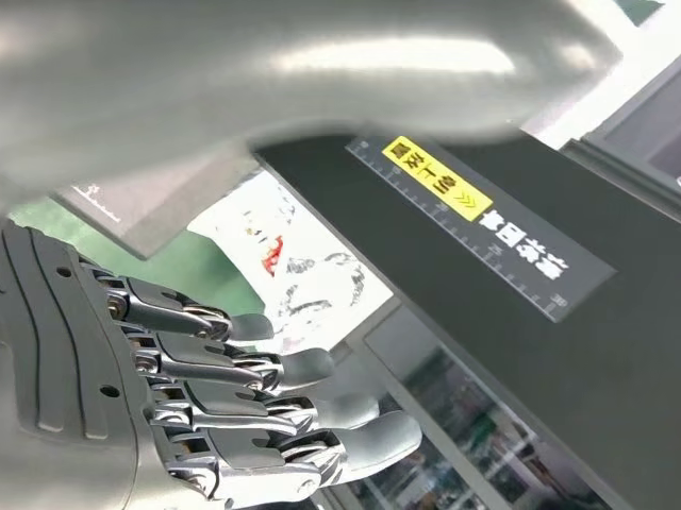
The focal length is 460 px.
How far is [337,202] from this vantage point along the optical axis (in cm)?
38.1

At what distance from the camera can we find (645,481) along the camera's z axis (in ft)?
0.813

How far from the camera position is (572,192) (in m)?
0.327

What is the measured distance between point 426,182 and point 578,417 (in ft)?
0.624

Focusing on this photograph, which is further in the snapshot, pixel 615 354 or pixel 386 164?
pixel 386 164

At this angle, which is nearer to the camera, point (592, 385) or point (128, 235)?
point (592, 385)

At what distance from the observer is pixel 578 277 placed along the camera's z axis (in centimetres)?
30.2

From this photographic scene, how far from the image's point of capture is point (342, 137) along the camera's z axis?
407 mm

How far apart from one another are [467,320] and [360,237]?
0.103 meters

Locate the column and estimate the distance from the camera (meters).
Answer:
[516,276], 0.313 meters

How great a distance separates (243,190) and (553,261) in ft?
1.010

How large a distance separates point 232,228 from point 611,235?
0.352m

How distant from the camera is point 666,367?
267mm

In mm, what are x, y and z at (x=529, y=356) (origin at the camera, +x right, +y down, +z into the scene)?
(116, 63, 290)

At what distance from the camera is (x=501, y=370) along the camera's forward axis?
0.292 metres

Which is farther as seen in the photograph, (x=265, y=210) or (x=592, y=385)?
(x=265, y=210)

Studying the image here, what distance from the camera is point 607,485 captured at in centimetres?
25.2

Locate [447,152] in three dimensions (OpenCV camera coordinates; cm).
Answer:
(8.4, -8.1, 37.0)
